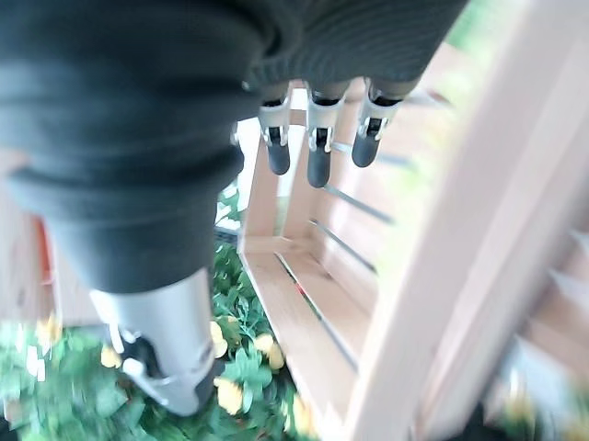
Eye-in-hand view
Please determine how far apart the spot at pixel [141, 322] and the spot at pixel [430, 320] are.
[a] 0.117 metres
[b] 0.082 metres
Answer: [a] 0.117 metres
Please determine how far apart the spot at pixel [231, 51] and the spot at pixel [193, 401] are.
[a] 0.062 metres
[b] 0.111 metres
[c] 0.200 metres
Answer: [b] 0.111 metres
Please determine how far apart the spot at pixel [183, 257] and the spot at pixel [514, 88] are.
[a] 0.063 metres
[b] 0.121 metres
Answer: [b] 0.121 metres
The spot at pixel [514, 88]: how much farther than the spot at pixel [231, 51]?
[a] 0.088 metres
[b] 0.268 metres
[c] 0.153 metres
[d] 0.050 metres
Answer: [d] 0.050 metres
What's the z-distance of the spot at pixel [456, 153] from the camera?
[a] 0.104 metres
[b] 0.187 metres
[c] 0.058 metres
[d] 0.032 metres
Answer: [a] 0.104 metres
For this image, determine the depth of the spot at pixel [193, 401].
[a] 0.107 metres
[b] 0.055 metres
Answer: [a] 0.107 metres
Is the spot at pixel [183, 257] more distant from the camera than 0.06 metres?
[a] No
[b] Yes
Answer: [b] Yes
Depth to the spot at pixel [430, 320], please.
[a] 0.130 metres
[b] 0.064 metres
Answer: [a] 0.130 metres
